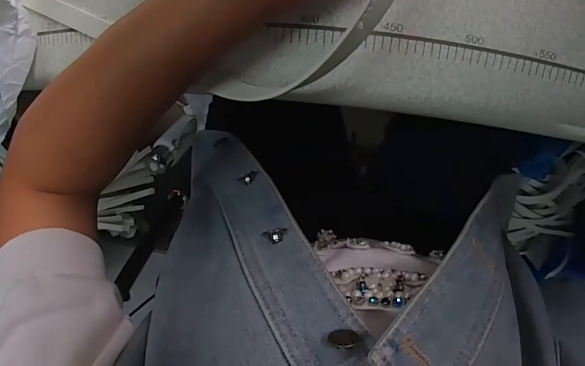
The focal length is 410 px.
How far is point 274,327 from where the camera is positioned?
0.215 meters

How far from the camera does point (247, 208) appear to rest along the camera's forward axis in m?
0.310

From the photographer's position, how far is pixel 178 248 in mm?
293

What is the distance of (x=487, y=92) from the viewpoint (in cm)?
23.3

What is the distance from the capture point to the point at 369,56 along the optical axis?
9.38 inches

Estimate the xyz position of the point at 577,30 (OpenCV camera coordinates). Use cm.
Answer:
(17.0, -9.8, 19.7)

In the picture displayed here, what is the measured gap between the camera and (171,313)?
0.742ft

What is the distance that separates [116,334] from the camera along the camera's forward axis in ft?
0.682

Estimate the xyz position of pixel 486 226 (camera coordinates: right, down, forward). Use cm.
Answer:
(13.3, 3.0, 26.2)

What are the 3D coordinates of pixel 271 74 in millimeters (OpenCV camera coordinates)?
(-15, -67, 254)

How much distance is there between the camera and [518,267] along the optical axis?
0.274 m

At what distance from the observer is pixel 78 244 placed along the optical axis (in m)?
0.238
